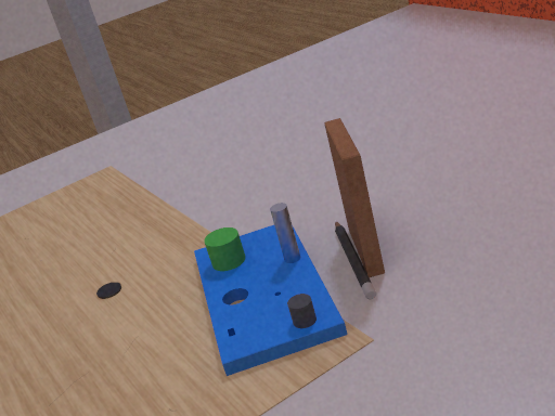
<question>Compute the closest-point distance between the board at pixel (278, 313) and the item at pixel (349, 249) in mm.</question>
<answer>~23 mm.</answer>
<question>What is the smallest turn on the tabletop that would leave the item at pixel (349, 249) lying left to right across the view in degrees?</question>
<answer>~81°.</answer>
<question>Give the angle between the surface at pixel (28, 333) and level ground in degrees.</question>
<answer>~0°.</answer>
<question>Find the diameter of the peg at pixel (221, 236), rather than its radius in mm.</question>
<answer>~27 mm.</answer>
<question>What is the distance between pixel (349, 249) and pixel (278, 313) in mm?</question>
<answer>~88 mm.</answer>
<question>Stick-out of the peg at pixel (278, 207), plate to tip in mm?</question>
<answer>~46 mm.</answer>
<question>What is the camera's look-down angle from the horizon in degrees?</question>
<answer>~27°.</answer>
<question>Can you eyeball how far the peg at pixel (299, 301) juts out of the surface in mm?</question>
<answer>~17 mm.</answer>
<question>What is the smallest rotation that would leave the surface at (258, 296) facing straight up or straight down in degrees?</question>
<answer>~0°.</answer>
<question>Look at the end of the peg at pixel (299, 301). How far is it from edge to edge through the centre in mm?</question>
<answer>~16 mm.</answer>
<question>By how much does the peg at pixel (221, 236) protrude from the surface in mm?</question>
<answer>~23 mm.</answer>
